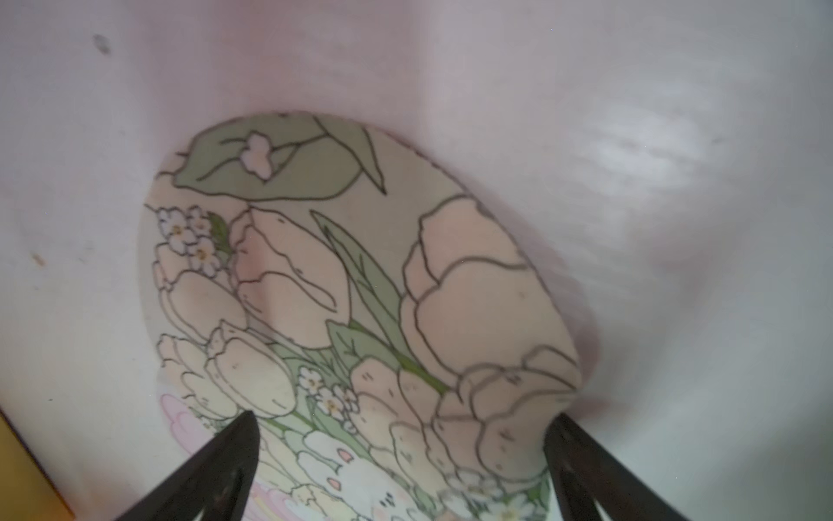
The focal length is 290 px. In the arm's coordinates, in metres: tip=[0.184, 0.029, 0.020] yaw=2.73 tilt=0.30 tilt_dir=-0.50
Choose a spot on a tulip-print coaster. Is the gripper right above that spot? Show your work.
Tulip-print coaster: at (348, 305)
Going straight down, the gripper lands at: (414, 405)
Gap right in the image ≈ -0.024 m
Gap up in the image ≈ 0.034 m
Image right, in the arm's axes = (cos(yaw), sin(yaw)) = (cos(2.73), sin(2.73)) = (-0.916, 0.400)
Image up, in the arm's axes = (-sin(yaw), cos(yaw)) = (-0.400, -0.916)
Move = gap right * image right + gap up * image up = -0.024 * (-0.916, 0.400) + 0.034 * (-0.400, -0.916) = (0.008, -0.041) m
Goal = tip + move = (0.184, 0.029) + (0.008, -0.041) = (0.192, -0.012) m
Distance to move = sqrt(0.008^2 + (-0.041)^2) = 0.042 m
Lined up (within 0.02 m)? 0.042 >= 0.02, so no
